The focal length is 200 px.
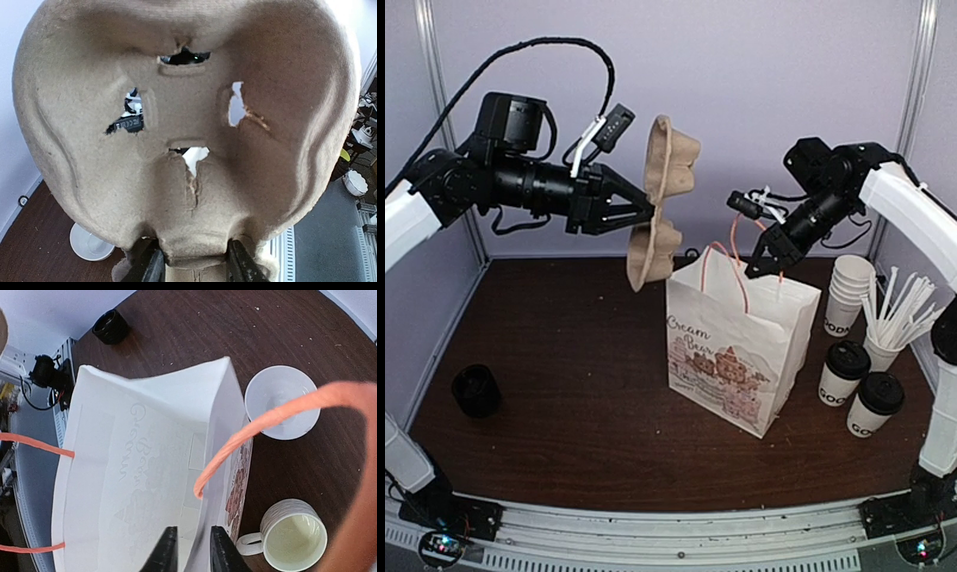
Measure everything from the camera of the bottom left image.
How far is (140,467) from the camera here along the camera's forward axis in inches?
8.46

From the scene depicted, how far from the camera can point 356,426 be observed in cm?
27.4

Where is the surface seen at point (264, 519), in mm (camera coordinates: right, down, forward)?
(115, 142, 280)

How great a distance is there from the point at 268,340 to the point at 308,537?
376 millimetres

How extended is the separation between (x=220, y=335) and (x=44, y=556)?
87.7 centimetres

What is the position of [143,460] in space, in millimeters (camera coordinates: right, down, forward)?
(-54, 34, 218)

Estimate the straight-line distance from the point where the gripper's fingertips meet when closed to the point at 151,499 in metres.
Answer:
0.155

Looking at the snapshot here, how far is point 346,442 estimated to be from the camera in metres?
0.277

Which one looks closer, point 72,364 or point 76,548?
point 76,548

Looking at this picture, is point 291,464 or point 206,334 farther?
point 206,334

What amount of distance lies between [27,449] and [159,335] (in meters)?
0.650

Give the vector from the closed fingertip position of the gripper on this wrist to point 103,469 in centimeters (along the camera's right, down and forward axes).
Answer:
(-8.0, -1.9, 7.4)

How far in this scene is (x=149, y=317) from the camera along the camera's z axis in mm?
483

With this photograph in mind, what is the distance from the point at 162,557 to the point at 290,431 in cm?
26.7

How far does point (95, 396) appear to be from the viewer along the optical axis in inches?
5.85

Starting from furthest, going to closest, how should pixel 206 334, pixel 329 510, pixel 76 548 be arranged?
pixel 206 334
pixel 329 510
pixel 76 548

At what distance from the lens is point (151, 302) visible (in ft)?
1.629

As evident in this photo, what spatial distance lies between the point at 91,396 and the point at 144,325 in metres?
0.428

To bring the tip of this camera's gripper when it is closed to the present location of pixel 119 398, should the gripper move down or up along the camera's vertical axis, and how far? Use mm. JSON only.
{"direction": "up", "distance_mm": 83}

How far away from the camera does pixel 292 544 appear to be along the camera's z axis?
0.269 metres

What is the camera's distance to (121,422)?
0.179 metres

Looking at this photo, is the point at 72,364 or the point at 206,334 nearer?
the point at 206,334

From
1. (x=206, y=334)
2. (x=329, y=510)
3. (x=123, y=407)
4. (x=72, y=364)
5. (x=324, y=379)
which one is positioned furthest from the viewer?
(x=72, y=364)

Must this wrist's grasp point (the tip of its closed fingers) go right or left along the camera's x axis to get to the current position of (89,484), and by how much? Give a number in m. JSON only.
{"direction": "left", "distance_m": 0.088}

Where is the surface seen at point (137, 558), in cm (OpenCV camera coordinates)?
(-6.4, 15.5, 19.9)

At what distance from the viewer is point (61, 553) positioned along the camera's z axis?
0.377ft

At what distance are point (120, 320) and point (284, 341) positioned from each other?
408 mm
